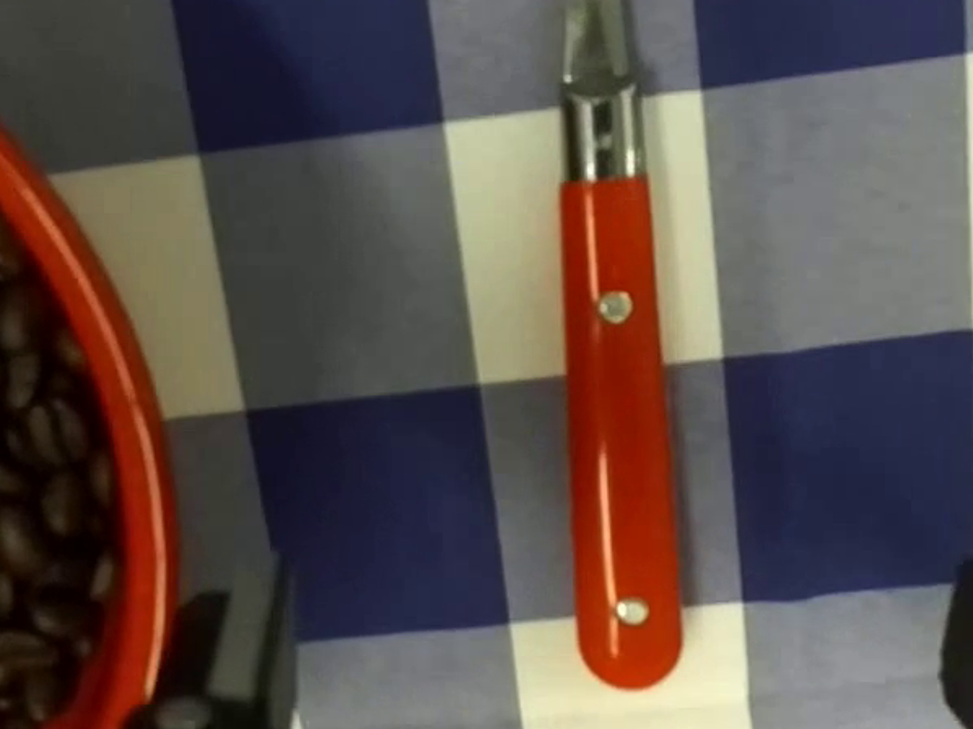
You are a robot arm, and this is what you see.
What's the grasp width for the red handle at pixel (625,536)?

Approximately 16mm.

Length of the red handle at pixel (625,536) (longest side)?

Approximately 86mm.

